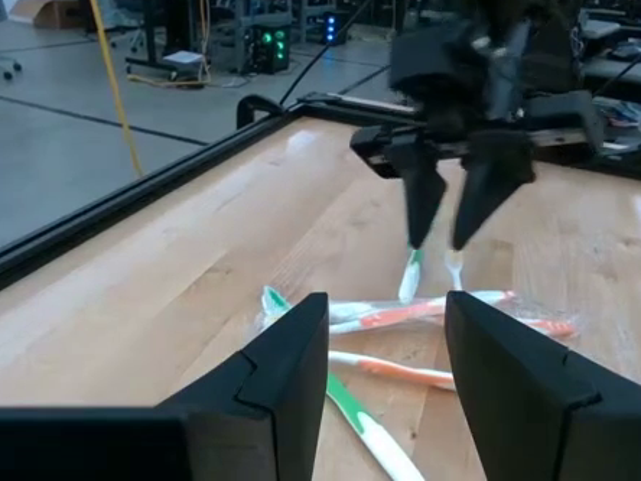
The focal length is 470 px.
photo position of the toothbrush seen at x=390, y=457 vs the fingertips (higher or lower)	lower
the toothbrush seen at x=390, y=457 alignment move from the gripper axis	14 millimeters right / 135 millimeters down
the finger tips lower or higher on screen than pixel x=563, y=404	higher
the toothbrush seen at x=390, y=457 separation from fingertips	161 millimeters
